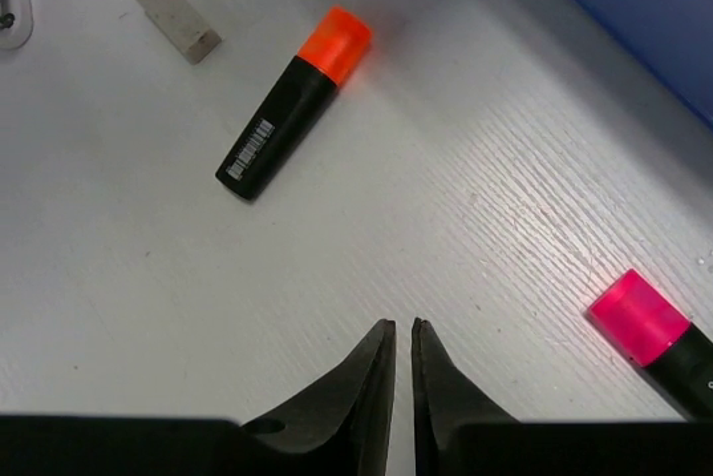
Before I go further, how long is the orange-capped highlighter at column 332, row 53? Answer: approximately 10.5 centimetres
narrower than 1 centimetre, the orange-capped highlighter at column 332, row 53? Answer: no
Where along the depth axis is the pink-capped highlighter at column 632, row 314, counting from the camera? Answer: approximately 20.9 centimetres
